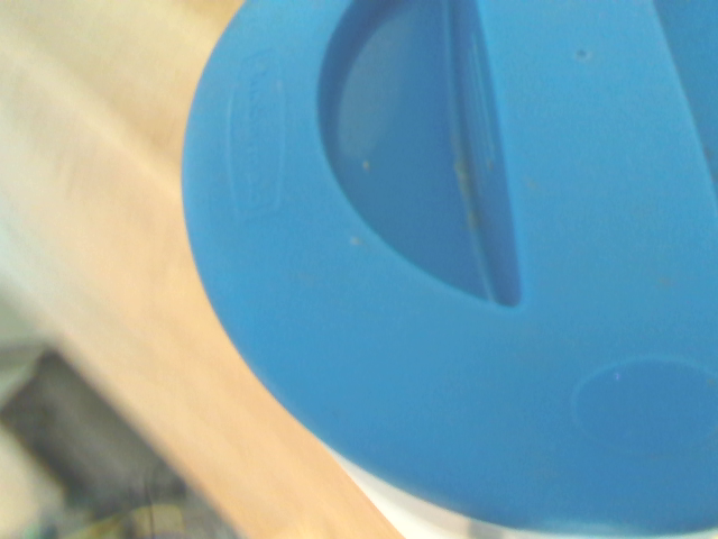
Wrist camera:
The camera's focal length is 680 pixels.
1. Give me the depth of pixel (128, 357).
49.4 cm
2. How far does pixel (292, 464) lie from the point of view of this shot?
47.4 cm
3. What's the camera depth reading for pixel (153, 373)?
49.0 cm
